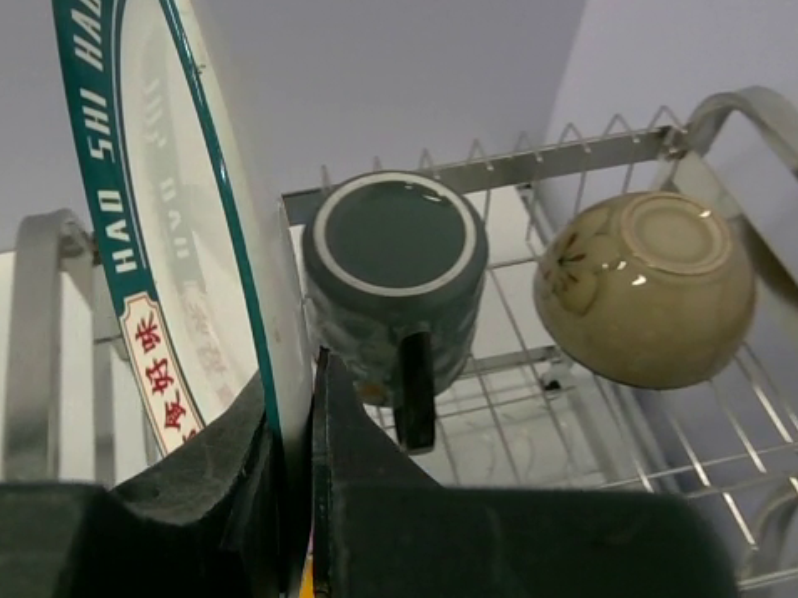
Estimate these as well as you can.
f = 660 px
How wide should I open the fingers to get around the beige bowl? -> 10.2 centimetres
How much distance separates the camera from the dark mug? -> 28.8 centimetres
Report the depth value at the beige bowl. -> 31.3 centimetres
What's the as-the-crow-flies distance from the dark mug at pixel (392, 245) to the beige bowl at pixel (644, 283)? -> 12.7 centimetres
